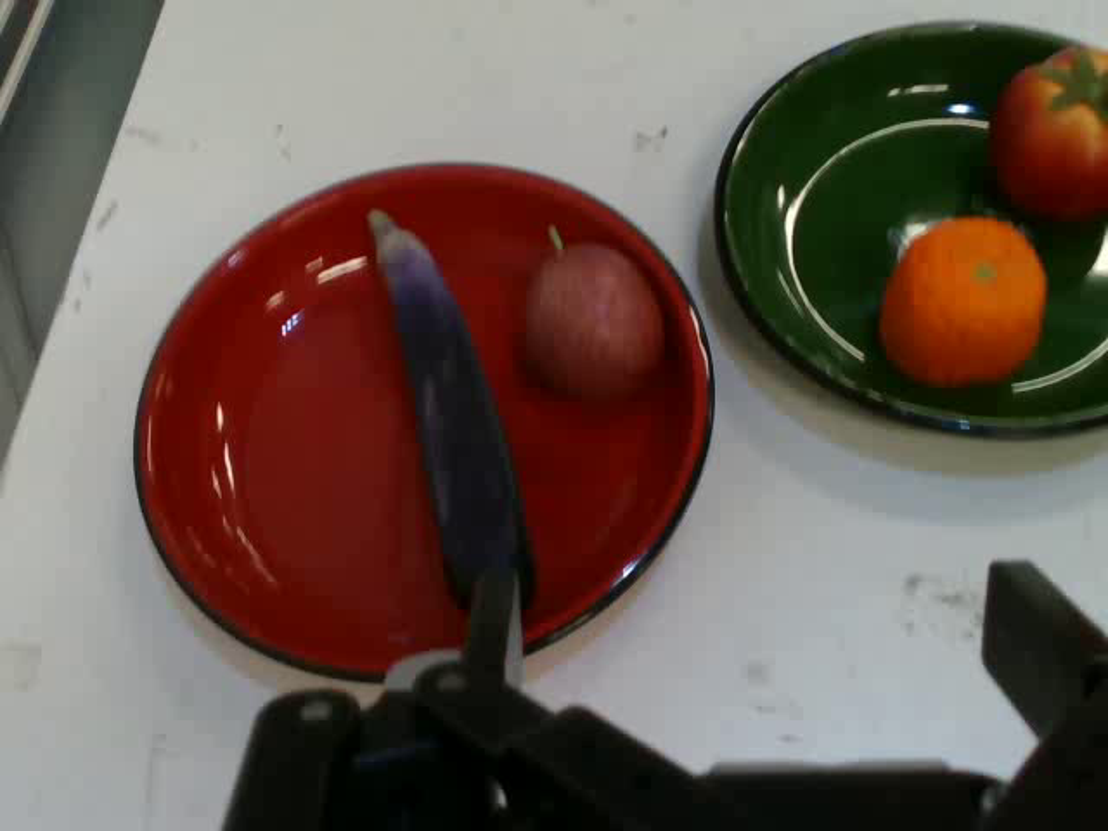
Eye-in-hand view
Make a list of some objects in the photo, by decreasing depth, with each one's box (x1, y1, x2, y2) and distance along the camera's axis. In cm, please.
1. green plate: [715, 23, 1108, 436]; 51.2 cm
2. red plate: [135, 164, 713, 679]; 46.2 cm
3. red tomato: [990, 47, 1108, 220]; 45.2 cm
4. purple eggplant: [369, 211, 535, 608]; 41.8 cm

